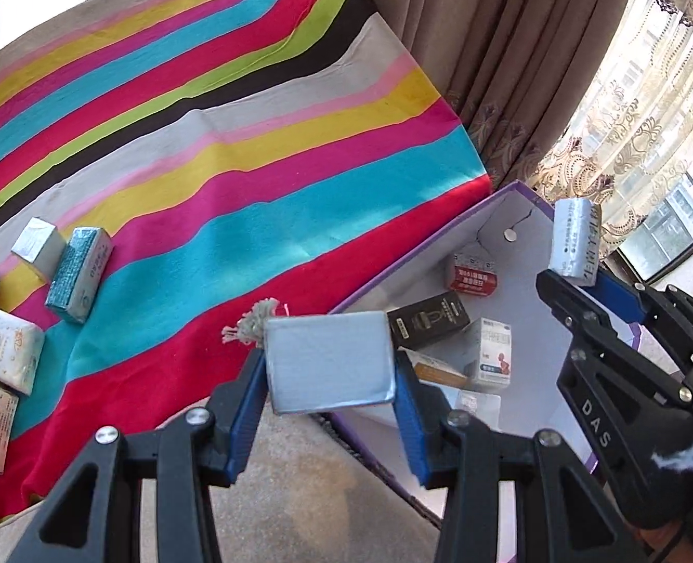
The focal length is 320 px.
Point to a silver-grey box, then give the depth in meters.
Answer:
(328, 362), 0.106 meters

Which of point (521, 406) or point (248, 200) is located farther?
point (521, 406)

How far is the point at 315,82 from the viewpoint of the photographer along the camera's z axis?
341 mm

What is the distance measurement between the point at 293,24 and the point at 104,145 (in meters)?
0.296

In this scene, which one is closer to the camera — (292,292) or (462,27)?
(292,292)

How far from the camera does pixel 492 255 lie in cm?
39.4

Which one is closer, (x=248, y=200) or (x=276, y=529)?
(x=276, y=529)

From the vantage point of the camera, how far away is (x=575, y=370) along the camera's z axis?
0.095 m

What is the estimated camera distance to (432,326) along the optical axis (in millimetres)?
294

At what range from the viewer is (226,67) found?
1.091 feet

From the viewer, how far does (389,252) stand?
24.4cm

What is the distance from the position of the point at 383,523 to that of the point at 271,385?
0.289ft

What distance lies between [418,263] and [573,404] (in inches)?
7.75

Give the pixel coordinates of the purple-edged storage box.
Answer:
(501, 199)

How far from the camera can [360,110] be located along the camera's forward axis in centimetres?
32.9

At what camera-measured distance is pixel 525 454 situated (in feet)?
0.220

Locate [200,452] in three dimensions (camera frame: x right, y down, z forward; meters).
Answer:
(-0.036, 0.044, 0.067)

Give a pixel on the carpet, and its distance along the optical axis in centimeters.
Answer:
[303, 495], 12.0 centimeters

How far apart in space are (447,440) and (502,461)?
1.7cm

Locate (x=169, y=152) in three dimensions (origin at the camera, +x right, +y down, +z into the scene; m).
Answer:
(-0.170, -0.125, 0.259)
